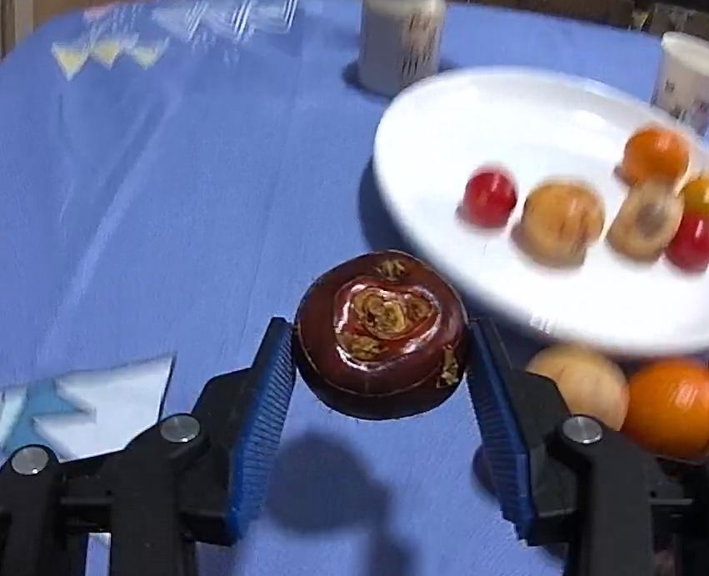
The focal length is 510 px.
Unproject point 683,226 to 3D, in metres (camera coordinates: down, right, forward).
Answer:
(-0.029, 0.187, 0.247)

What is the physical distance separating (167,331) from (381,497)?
121 mm

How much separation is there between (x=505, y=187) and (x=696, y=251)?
0.395 ft

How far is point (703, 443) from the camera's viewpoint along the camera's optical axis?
167mm

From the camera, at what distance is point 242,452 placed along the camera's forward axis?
81 mm

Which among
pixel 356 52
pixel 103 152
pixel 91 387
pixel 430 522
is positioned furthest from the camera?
pixel 356 52

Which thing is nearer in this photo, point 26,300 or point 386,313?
point 386,313

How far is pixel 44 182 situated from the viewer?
0.29m

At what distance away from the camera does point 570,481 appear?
72 millimetres

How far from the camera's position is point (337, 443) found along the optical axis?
0.654 feet

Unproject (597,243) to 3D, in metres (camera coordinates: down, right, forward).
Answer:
(-0.022, 0.139, 0.270)

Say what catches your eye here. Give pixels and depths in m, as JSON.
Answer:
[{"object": "dark brown chestnut", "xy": [383, 335], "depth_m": 0.112}, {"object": "can", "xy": [401, 33], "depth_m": 0.336}, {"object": "paper cup", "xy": [696, 79], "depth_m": 0.302}, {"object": "worktop", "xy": [96, 192], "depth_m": 0.289}]

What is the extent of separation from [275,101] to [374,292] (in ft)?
0.97

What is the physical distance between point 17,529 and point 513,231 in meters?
0.27

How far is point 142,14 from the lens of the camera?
18.60 inches

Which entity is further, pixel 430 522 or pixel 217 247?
pixel 217 247

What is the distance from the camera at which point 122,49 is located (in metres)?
0.42

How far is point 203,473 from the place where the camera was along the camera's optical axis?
3.02 inches
